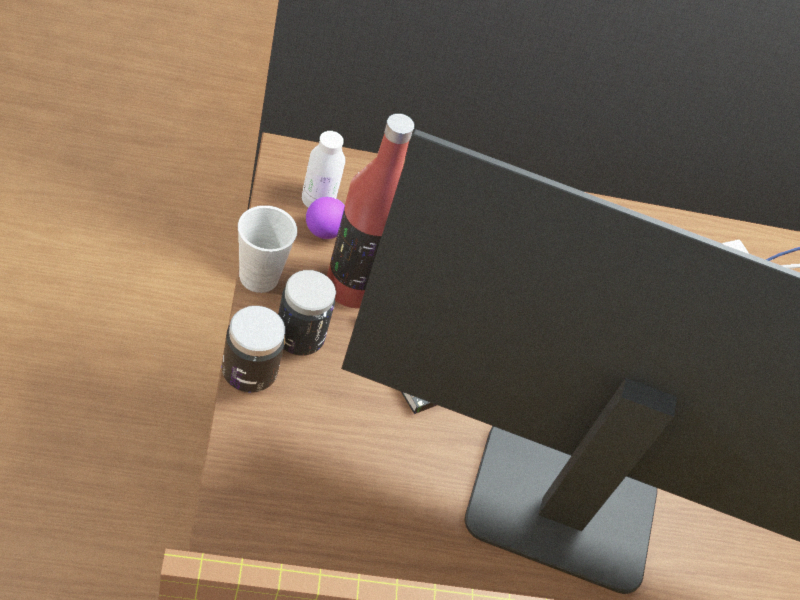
What's the length of the vector from the ball at x=324, y=217 to the jar at x=306, y=311? Use a full sentence.
From the ball at x=324, y=217 to the jar at x=306, y=311 it is 0.2 m.
From where this photo was taken, how far away is the spot at x=569, y=512? Use a full sentence.
The picture puts the spot at x=569, y=512 at a depth of 1.3 m.
how far apart the cup at x=265, y=235 and the bottle at x=367, y=214
Use a full sentence.
Taking depth into account, the cup at x=265, y=235 and the bottle at x=367, y=214 are 0.2 m apart.
How far is the bottle at x=367, y=214 from where the picture was taken? Use a full sentence.
The z-distance from the camera to the bottle at x=367, y=214 is 1.3 m.
What's the camera's distance to the ball at x=324, y=217? Use a full sentence.
Looking through the camera, the ball at x=324, y=217 is about 1.4 m away.
Find the depth of the jar at x=306, y=311. Use a full sentence.
The camera is separated from the jar at x=306, y=311 by 1.3 m.
If I'm looking through this camera, how far away is the cup at x=265, y=235? Use a full sentence.
In this image, the depth of the cup at x=265, y=235 is roughly 1.4 m.
